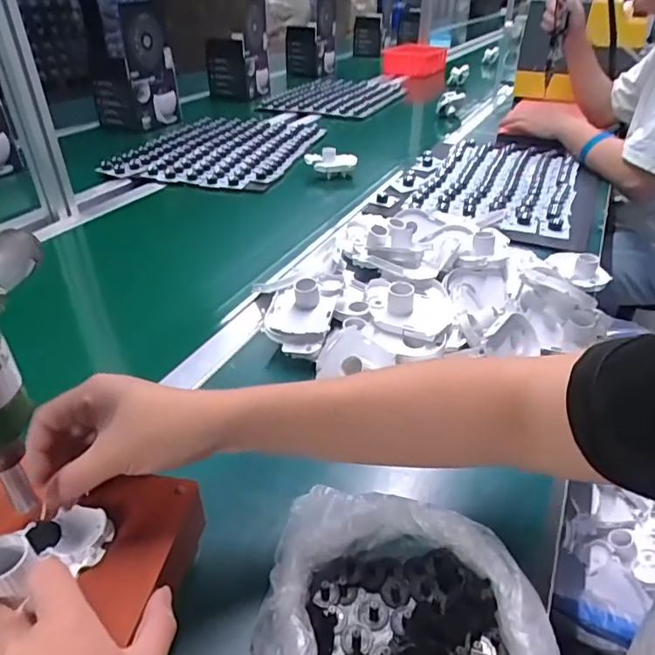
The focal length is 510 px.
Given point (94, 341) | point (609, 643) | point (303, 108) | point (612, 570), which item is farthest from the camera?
point (303, 108)

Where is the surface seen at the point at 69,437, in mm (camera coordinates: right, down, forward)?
(-157, 67, 311)

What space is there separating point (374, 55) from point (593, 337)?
2007 millimetres

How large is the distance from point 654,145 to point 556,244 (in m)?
0.305

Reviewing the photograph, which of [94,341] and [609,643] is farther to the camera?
[94,341]

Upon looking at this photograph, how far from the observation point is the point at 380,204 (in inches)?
35.17

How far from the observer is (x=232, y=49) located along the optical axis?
1.419 meters

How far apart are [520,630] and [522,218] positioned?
25.71 inches

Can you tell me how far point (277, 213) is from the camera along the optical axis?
979mm

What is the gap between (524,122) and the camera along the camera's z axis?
44.46 inches

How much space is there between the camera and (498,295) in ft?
2.047

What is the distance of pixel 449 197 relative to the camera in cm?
88.0

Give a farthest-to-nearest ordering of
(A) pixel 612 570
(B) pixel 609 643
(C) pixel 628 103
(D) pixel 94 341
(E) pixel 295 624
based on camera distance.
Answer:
(C) pixel 628 103 → (D) pixel 94 341 → (A) pixel 612 570 → (B) pixel 609 643 → (E) pixel 295 624

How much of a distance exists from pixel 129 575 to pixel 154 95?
1223 mm

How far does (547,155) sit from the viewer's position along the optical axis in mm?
1030

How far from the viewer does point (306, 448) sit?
0.335 metres

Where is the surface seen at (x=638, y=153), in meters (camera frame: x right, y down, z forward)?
(0.542, -0.303, 0.892)

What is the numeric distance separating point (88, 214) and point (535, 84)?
117.3 centimetres

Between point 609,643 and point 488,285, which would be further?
point 488,285

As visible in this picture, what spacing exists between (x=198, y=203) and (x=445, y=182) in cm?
45.9

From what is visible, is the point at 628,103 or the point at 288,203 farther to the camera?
the point at 628,103

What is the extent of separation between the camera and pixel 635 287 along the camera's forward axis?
1050 mm

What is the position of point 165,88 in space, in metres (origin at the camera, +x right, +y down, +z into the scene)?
(-0.396, -0.584, 1.253)
